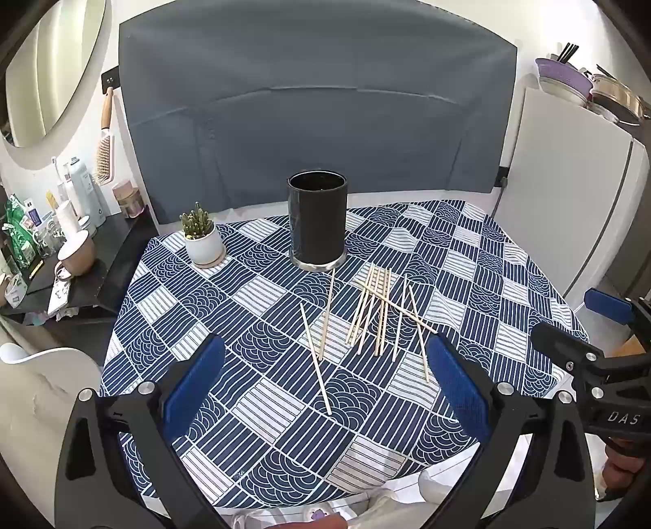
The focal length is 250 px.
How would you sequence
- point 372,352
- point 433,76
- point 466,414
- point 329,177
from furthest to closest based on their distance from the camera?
point 433,76 > point 329,177 > point 372,352 > point 466,414

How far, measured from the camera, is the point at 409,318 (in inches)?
15.49

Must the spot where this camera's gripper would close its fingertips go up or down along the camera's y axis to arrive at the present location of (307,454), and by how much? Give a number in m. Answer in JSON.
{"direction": "down", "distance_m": 0.192}

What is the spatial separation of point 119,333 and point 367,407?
0.45m

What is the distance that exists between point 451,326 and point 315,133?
522 mm

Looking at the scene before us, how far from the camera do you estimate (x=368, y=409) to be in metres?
0.28

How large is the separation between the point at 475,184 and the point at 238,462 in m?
1.00

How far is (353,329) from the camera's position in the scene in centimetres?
38.0

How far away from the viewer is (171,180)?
545mm

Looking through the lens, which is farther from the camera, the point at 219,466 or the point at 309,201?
the point at 309,201

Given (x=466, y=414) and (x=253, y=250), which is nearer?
(x=466, y=414)

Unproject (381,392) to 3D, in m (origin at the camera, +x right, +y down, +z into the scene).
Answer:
(0.078, 0.173, 0.301)

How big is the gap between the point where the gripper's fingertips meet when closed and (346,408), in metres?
0.22

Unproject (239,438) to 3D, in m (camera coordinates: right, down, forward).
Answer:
(-0.106, 0.217, 0.247)

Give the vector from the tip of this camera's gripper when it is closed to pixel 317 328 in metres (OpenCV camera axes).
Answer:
(-0.009, 0.064, 0.251)

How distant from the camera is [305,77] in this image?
1.502 feet

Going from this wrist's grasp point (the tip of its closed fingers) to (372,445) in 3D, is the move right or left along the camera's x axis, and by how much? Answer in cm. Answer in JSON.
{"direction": "right", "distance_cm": 5.9}

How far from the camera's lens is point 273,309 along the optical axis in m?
0.41

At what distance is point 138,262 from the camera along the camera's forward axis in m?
0.50

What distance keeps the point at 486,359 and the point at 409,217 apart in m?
0.41

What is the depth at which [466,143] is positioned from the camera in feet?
2.11

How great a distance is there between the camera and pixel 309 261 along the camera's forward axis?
0.47 metres

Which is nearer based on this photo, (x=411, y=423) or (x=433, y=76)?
(x=411, y=423)

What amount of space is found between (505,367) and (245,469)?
410 mm

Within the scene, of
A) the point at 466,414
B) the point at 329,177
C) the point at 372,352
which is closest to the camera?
the point at 466,414

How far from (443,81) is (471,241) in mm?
454

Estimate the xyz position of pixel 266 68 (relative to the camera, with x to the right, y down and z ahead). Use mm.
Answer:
(-129, -439, 424)
